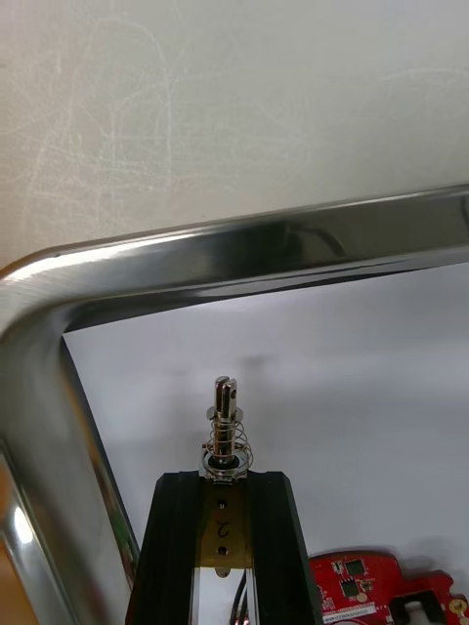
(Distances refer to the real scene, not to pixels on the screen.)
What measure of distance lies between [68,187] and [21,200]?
0.015 metres

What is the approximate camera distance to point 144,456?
12.7cm

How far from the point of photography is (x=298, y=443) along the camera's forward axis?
0.125 meters

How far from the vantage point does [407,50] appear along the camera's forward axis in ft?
0.309

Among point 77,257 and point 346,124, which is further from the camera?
point 346,124

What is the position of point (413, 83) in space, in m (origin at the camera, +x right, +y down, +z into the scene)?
(0.048, -0.056, 0.096)

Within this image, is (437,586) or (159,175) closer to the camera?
(159,175)

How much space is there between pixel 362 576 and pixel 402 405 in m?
0.070

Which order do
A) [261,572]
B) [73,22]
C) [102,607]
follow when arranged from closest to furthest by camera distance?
1. [261,572]
2. [73,22]
3. [102,607]

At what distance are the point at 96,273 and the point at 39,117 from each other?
52mm

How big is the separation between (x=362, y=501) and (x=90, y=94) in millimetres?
151

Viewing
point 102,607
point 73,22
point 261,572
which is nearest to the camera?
point 261,572

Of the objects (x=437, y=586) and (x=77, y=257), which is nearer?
(x=77, y=257)

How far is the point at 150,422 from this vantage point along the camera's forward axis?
123 millimetres

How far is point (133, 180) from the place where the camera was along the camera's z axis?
10.4 centimetres

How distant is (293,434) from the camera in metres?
0.124

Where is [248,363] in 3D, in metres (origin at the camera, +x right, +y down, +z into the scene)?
(0.007, 0.018, 0.117)

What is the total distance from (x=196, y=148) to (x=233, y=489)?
9.0 cm

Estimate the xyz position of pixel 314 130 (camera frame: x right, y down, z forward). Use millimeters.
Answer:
(23, -45, 100)

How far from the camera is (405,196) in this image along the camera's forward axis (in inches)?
2.92

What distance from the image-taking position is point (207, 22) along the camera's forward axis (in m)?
0.093

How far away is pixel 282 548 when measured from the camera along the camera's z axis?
77 millimetres
